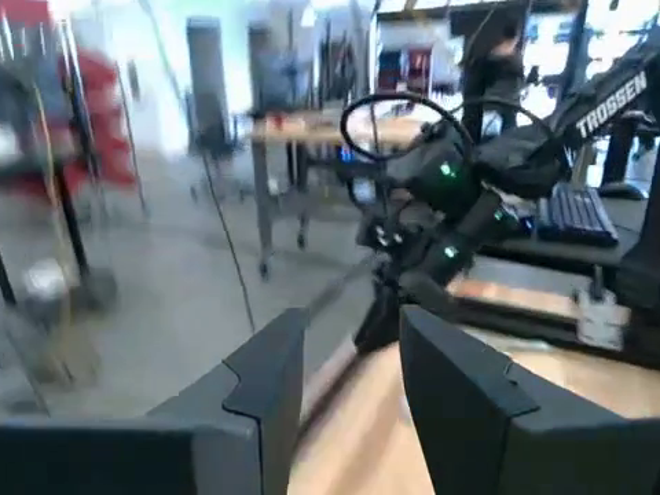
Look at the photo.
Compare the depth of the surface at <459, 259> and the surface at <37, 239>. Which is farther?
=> surface at <37, 239>
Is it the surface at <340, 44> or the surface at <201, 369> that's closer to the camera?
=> surface at <201, 369>
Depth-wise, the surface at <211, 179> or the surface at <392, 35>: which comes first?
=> surface at <392, 35>
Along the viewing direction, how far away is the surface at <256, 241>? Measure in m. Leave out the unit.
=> 3.88
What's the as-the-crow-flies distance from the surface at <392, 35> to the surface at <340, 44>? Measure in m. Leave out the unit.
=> 0.72
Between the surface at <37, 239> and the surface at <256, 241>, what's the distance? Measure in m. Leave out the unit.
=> 1.84
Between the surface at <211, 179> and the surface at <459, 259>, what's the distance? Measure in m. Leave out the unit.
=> 5.27
